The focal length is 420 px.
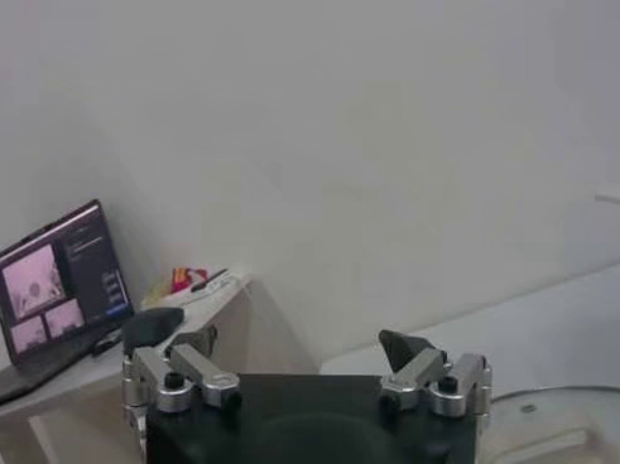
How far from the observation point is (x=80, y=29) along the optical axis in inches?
29.11

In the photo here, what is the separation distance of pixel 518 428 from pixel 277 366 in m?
0.515

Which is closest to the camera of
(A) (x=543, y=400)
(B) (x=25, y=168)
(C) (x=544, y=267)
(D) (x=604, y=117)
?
(A) (x=543, y=400)

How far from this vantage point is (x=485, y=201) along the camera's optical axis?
65.4cm

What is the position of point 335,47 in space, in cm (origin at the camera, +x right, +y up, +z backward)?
(3.8, 28.9, -65.4)

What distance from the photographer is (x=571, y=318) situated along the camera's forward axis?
0.550 m

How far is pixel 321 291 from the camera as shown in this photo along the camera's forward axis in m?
0.739

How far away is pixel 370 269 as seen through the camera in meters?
0.712

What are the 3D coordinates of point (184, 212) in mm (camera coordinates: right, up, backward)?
(-235, 36, -765)

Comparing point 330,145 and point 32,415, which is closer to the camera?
point 32,415

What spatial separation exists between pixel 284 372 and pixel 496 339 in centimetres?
38.5

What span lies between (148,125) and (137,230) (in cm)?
20.2

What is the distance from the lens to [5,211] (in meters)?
0.852

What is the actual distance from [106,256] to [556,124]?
79.5 centimetres

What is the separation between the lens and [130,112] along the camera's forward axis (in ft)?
2.461

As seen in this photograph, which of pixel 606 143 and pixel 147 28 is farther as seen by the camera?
pixel 147 28

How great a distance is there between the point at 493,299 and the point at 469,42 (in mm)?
392

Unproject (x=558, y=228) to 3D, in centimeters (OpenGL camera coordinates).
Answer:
(36.9, 0.5, -64.0)

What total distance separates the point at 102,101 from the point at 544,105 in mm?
743

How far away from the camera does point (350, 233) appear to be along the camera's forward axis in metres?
0.708

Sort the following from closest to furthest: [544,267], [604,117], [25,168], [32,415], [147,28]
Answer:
[32,415] → [604,117] → [544,267] → [147,28] → [25,168]

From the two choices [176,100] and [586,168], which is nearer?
[586,168]

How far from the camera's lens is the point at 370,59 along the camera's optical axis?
64.7 cm
